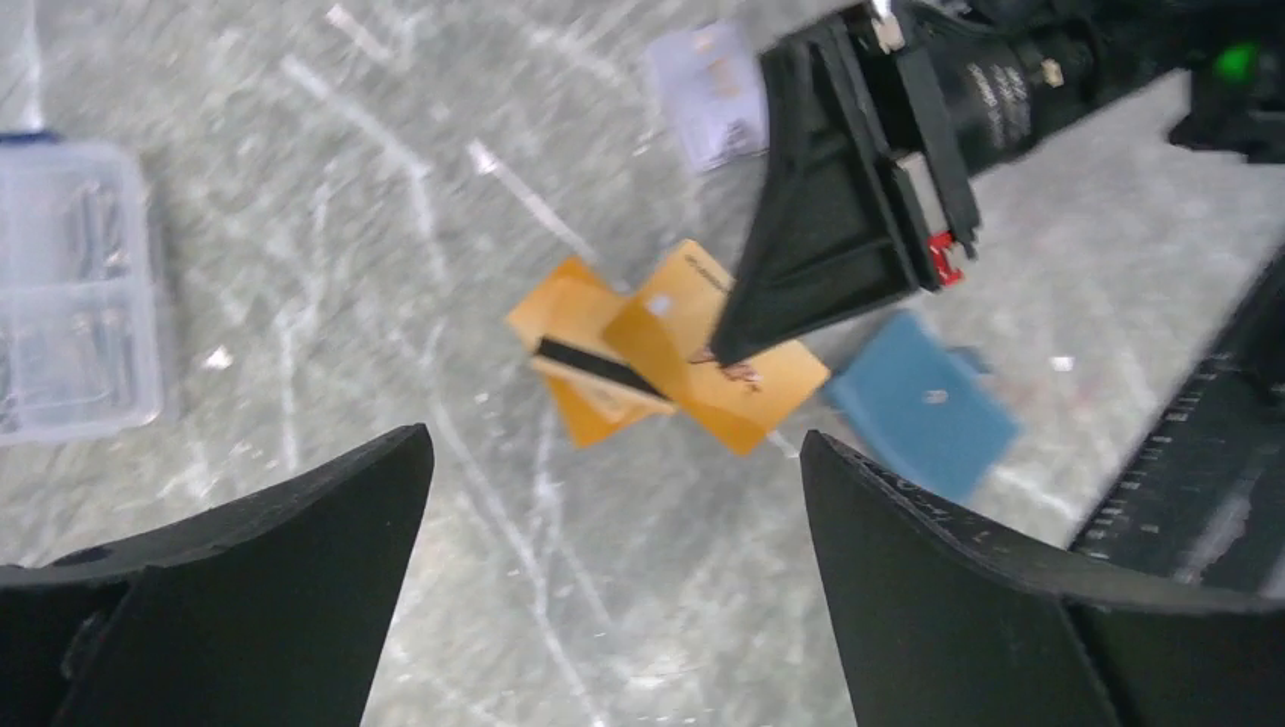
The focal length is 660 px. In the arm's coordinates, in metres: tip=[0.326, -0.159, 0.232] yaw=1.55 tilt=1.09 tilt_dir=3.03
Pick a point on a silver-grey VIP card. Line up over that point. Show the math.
Silver-grey VIP card: pixel (706, 79)
Going straight down, the gripper lands at: (562, 473)
Offset right in the image ~ 0.082 m
Offset up in the image ~ 0.244 m
Image right, in the arm's axes = (cos(yaw), sin(yaw)) = (cos(1.55), sin(1.55)) = (0.021, 1.000)
Image up, in the arm's axes = (-sin(yaw), cos(yaw)) = (-1.000, 0.021)
Move = offset right * image right + offset up * image up = 0.082 * (0.021, 1.000) + 0.244 * (-1.000, 0.021) = (-0.242, 0.087) m
Goal = tip + move = (0.326, -0.159) + (-0.242, 0.087) = (0.084, -0.072) m
Distance to move = sqrt((-0.242)**2 + 0.087**2) = 0.257 m
Lined up already (within 0.02 m)? 0.257 >= 0.02, so no
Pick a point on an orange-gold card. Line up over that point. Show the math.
Orange-gold card: pixel (743, 397)
Going straight down, the gripper lands at: (562, 473)
Offset right in the image ~ 0.069 m
Offset up in the image ~ 0.029 m
Image right, in the arm's axes = (cos(yaw), sin(yaw)) = (cos(1.55), sin(1.55)) = (0.021, 1.000)
Image up, in the arm's axes = (-sin(yaw), cos(yaw)) = (-1.000, 0.021)
Move = offset right * image right + offset up * image up = 0.069 * (0.021, 1.000) + 0.029 * (-1.000, 0.021) = (-0.028, 0.070) m
Goal = tip + move = (0.326, -0.159) + (-0.028, 0.070) = (0.298, -0.089) m
Distance to move = sqrt((-0.028)**2 + 0.070**2) = 0.075 m
Lined up already (within 0.02 m)? 0.075 >= 0.02, so no
